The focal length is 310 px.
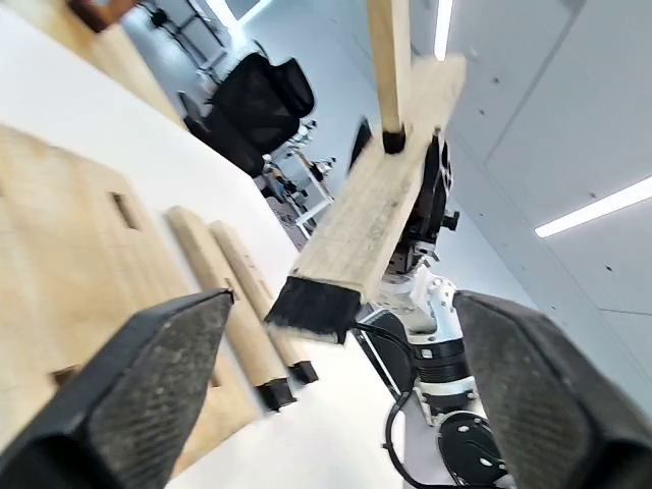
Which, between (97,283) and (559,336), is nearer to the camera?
(559,336)

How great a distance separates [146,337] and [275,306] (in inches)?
3.43

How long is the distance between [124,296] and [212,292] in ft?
0.505

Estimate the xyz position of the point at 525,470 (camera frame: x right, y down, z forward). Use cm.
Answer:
(3.9, 4.1, 6.3)

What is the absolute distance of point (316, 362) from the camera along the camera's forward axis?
463mm

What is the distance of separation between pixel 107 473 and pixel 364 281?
112 mm

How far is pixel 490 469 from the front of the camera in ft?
0.949

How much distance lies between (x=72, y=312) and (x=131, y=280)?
0.053 meters

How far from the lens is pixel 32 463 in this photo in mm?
42

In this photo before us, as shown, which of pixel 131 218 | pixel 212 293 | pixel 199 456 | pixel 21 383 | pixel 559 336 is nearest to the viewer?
pixel 559 336

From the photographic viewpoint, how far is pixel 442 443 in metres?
0.320

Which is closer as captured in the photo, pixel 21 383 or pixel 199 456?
pixel 21 383

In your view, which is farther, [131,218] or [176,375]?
[131,218]

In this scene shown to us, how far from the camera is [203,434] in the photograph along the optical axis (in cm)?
18.6

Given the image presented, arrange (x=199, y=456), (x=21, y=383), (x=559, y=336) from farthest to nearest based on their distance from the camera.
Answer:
1. (x=199, y=456)
2. (x=21, y=383)
3. (x=559, y=336)

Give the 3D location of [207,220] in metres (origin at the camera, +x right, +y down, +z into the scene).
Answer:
(-0.183, -0.068, 0.440)

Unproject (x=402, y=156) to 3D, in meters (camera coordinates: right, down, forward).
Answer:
(0.042, -0.070, 0.193)

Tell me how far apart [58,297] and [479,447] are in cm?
35.4

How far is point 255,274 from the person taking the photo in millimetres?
398

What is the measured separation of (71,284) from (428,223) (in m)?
0.239

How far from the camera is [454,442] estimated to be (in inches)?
12.32

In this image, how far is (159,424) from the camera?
6.3 centimetres

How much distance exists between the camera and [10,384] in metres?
0.120
